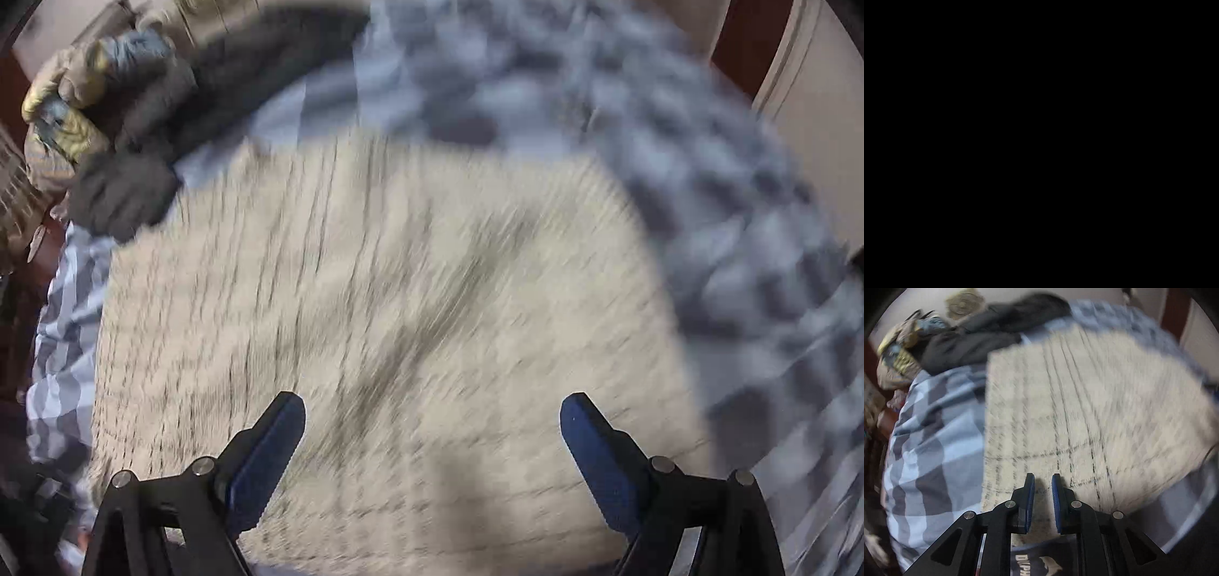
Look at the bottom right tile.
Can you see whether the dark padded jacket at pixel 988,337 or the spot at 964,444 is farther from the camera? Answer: the dark padded jacket at pixel 988,337
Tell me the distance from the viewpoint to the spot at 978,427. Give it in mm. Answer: 198 millimetres
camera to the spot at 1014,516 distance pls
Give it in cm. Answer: 7.3 centimetres
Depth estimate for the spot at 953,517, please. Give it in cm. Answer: 14.2 centimetres
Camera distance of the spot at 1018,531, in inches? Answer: 2.6 inches
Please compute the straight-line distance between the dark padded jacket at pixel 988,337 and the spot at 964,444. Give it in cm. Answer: 31.3 centimetres
